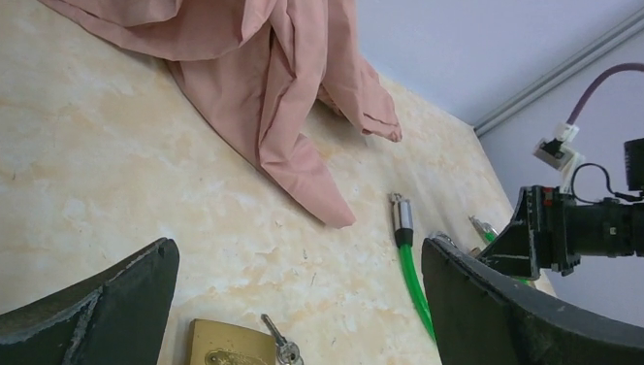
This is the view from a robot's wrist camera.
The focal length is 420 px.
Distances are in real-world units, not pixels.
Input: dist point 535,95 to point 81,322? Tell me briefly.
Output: Somewhere around 103.4 centimetres.
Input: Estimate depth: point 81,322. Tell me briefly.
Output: 8.0 centimetres or so.
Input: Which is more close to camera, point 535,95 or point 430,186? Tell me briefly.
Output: Point 430,186, by the look of it.
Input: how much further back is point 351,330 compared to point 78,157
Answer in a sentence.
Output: The gap is 9.2 centimetres.
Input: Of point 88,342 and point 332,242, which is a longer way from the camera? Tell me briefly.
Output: Point 332,242, by depth.
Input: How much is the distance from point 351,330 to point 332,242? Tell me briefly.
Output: Somewhere around 9.0 centimetres.
